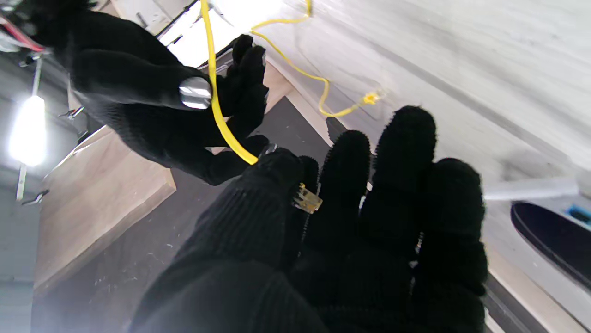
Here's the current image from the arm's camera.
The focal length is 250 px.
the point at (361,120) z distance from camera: 0.445 m
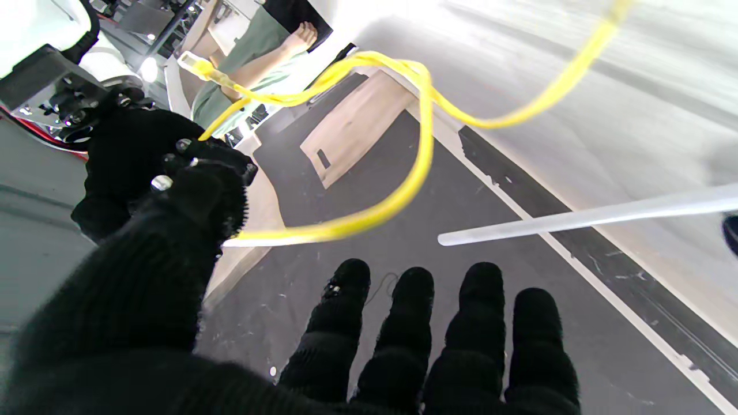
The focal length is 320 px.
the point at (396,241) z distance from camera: 0.660 m
